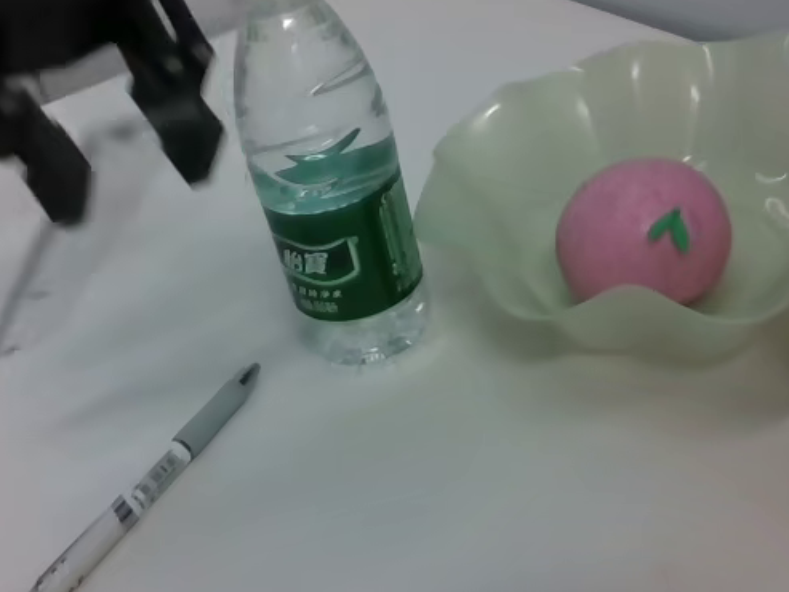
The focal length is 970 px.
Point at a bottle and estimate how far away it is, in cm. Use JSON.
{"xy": [312, 119], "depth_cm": 36.0}
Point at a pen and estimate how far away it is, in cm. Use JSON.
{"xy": [50, 591], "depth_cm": 35.5}
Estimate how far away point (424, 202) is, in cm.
41.4
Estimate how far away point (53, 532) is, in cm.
39.1
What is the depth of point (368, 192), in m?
0.376
